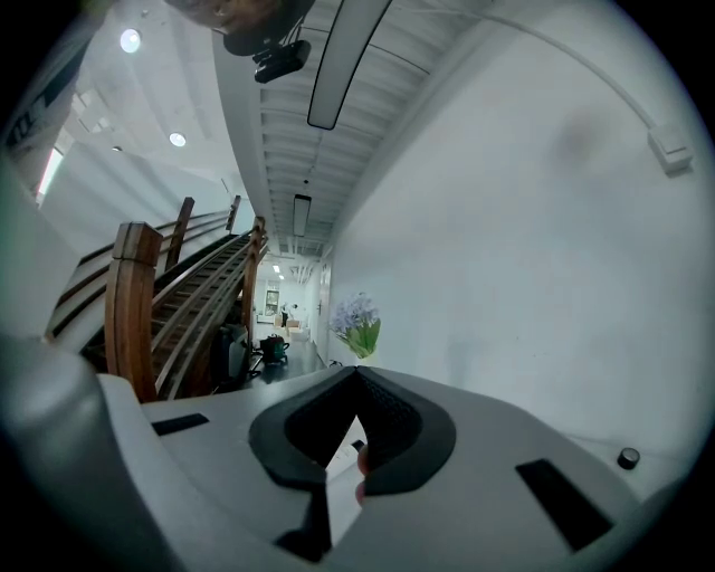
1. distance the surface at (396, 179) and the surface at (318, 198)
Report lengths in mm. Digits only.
1547
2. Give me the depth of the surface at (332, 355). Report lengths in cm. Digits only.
228
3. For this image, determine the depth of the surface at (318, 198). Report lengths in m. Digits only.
2.24
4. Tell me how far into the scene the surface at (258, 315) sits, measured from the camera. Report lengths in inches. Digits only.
155
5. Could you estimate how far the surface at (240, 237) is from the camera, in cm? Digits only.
175
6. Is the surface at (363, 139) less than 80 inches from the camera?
Yes
